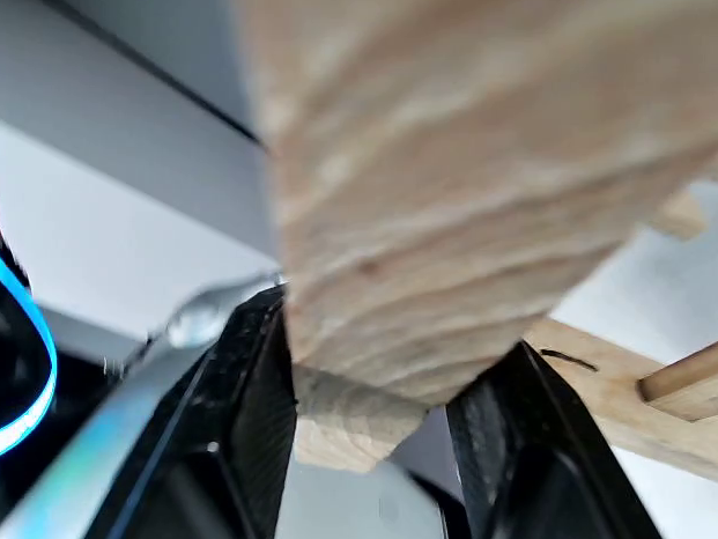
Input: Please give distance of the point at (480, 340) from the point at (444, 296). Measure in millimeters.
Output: 11 millimeters
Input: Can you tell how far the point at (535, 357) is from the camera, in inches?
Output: 2.5 inches
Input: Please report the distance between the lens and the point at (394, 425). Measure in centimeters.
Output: 8.1 centimeters
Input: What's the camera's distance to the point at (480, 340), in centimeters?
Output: 5.8 centimeters
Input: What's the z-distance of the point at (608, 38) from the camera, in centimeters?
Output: 3.5 centimeters
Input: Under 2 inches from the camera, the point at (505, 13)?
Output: yes
